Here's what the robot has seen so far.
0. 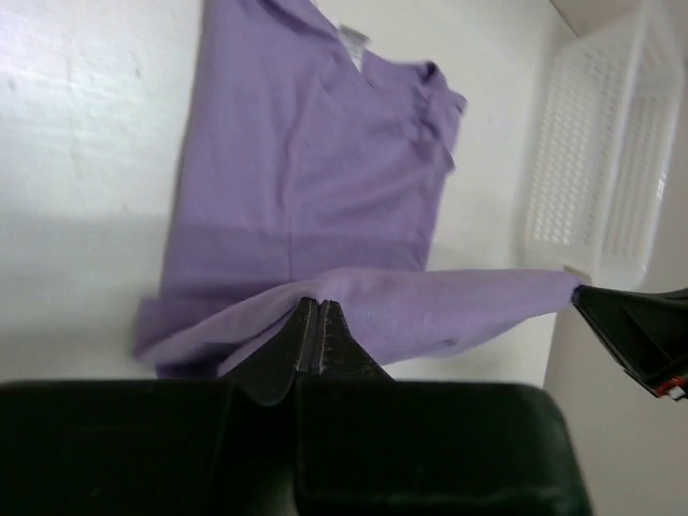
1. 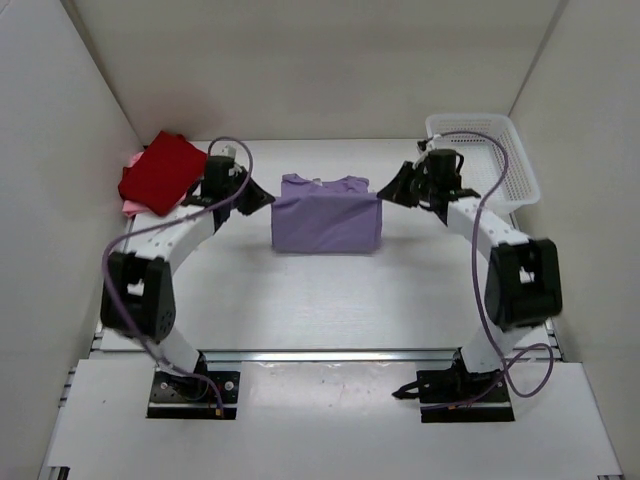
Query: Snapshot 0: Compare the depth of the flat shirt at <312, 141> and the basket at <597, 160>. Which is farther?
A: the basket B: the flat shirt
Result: A
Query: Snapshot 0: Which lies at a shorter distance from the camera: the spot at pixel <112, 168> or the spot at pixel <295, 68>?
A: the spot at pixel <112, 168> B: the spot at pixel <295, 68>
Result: A
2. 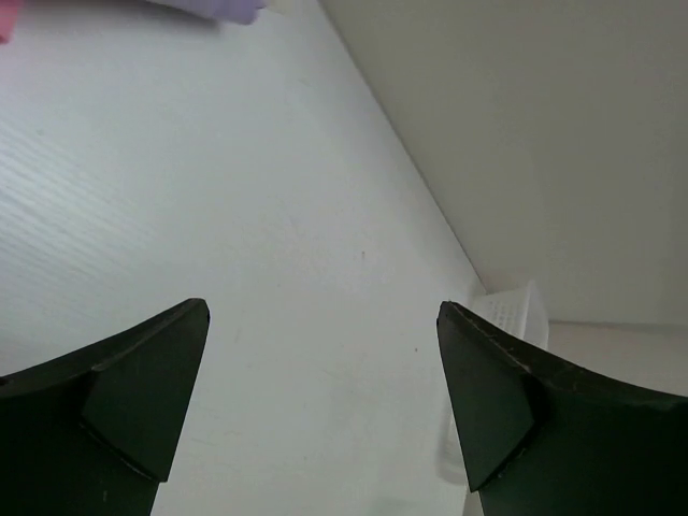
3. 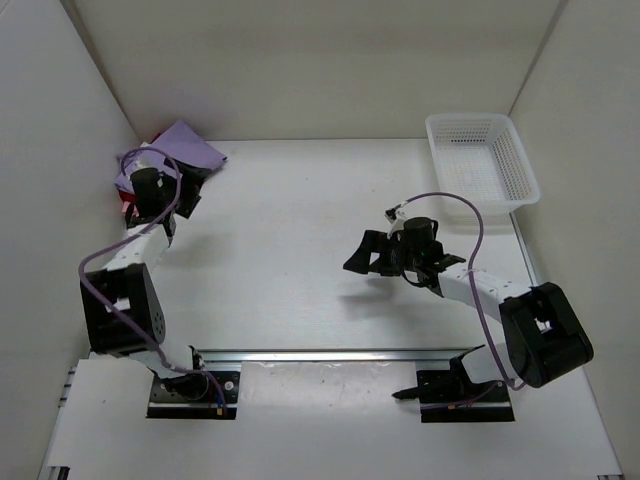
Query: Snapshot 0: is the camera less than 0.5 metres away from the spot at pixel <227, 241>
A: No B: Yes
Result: B
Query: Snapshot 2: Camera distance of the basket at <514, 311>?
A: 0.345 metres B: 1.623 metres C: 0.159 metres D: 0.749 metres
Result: D
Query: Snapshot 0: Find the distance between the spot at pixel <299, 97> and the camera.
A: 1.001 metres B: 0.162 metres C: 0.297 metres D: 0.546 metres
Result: C
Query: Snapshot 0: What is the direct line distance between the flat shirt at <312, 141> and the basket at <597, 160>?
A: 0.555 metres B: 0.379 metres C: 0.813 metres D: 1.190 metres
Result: B
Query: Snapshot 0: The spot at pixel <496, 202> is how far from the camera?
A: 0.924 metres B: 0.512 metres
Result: B
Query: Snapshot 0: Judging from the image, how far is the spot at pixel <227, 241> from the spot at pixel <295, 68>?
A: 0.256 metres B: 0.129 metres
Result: B
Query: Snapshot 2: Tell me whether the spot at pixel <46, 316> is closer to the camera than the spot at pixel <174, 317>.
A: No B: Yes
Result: A
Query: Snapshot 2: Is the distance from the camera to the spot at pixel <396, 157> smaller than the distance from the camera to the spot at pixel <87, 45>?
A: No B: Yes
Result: A
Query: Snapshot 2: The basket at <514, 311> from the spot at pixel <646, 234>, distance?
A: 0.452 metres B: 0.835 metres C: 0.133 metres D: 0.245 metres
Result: D
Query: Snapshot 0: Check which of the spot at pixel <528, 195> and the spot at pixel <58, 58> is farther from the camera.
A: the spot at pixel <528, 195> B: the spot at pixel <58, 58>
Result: A
